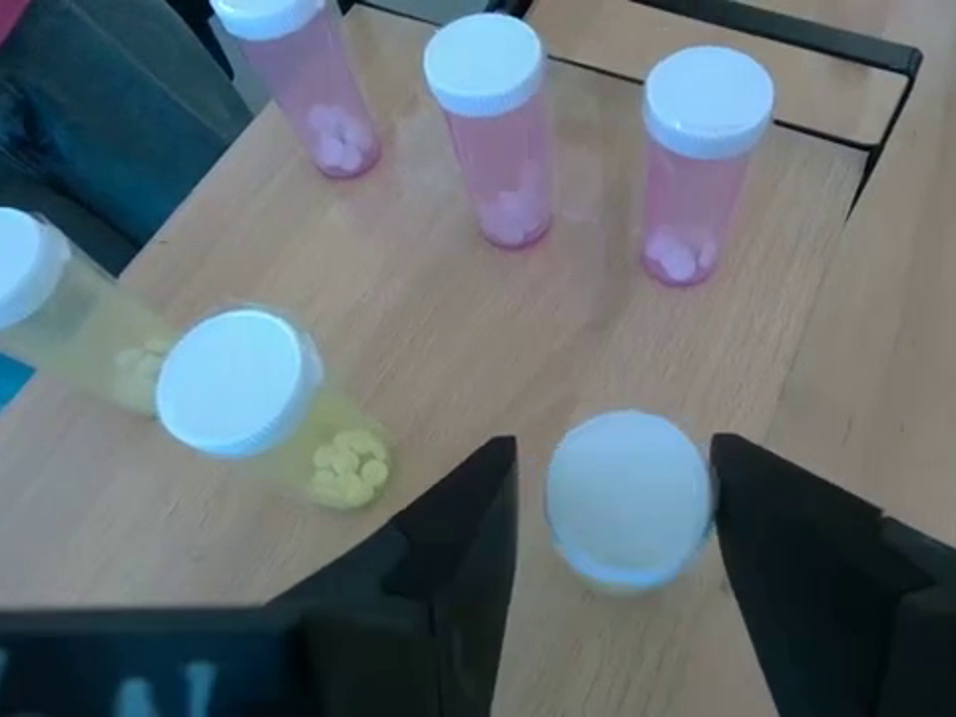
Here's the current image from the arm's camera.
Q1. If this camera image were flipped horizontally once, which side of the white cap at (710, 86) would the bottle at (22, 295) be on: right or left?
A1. right

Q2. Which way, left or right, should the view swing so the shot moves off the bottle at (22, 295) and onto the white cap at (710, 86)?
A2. right

